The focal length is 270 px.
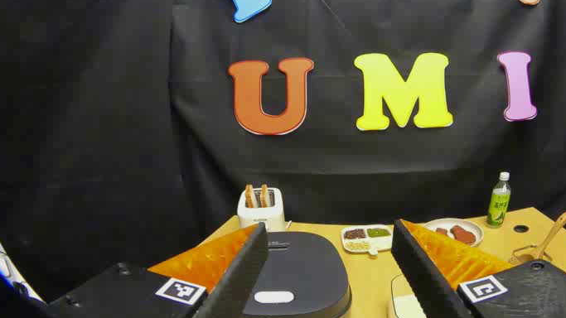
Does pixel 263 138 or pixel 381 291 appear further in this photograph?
pixel 263 138

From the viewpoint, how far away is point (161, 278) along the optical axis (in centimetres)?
8.9

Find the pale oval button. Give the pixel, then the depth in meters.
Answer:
(274, 296), 0.296 meters

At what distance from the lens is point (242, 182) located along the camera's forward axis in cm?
97.7

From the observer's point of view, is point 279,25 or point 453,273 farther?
point 279,25

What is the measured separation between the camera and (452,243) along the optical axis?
0.104 metres

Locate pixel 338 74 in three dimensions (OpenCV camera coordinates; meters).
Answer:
(0.184, -0.322, 0.833)

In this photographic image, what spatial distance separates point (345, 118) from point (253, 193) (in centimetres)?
41.4

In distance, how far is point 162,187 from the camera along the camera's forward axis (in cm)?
94.2

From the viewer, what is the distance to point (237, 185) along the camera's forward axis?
0.985 metres

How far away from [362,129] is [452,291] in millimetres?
825

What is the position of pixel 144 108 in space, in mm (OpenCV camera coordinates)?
(-513, -175, 852)

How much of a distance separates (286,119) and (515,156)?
34.68 inches

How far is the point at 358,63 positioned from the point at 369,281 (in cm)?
75.7

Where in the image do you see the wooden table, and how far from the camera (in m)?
(370,300), 0.472 m

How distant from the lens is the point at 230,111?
3.077 feet

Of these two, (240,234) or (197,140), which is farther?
(197,140)

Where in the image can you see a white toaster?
(261, 207)

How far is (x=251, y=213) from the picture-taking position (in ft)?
2.105

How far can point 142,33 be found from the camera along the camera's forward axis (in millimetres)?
771
